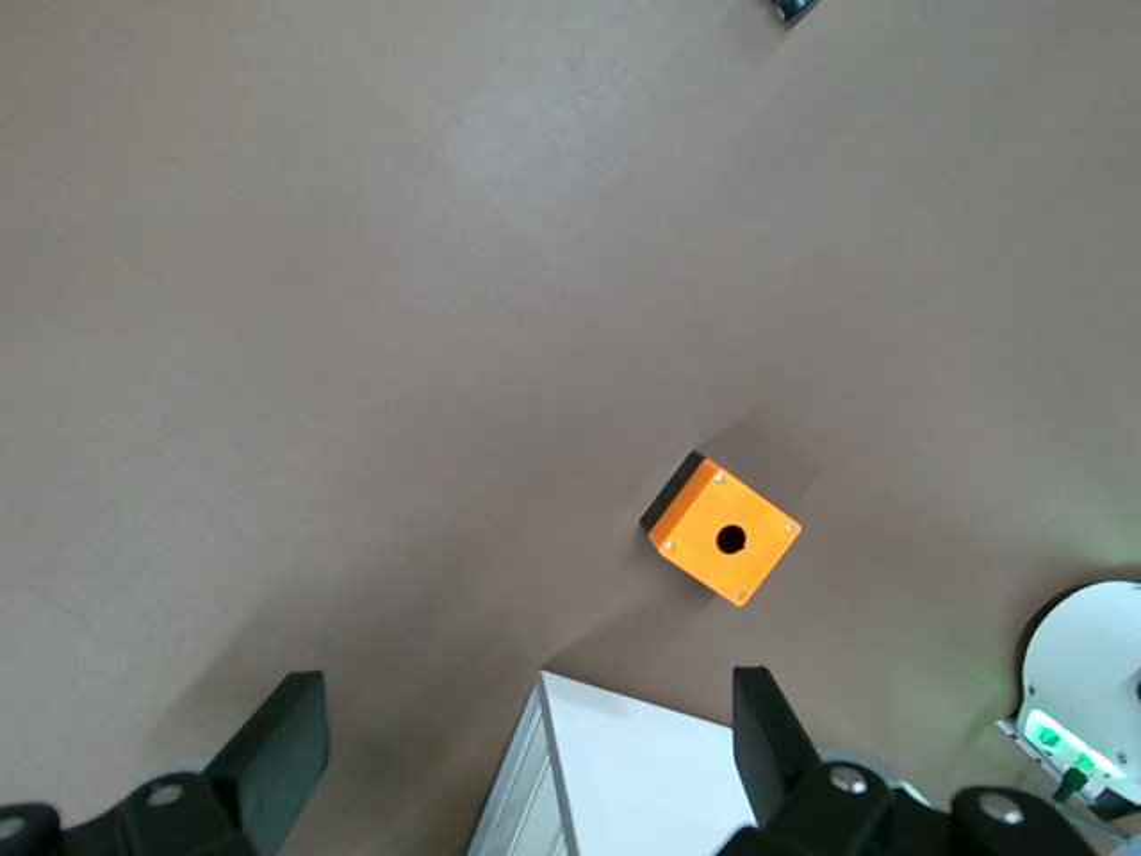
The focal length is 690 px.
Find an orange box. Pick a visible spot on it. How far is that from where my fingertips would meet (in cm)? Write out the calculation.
Where the fingertips would meet: pixel (529, 682), depth ≈ 16.4 cm
Orange box: pixel (710, 525), depth ≈ 47.2 cm
Forward = object depth - fingertip depth = 47.2 - 16.4 = 30.8 cm
Right of the fingertips ≈ 10.4 cm
Down from the fingertips ≈ 0.5 cm
Straight-line distance = sqrt(forward^2 + right^2 + down^2) = sqrt(30.8^2 + 10.4^2 + 0.5^2) = 32.5 cm
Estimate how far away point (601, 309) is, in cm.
49.6
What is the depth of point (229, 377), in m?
0.473
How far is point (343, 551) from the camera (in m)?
0.506
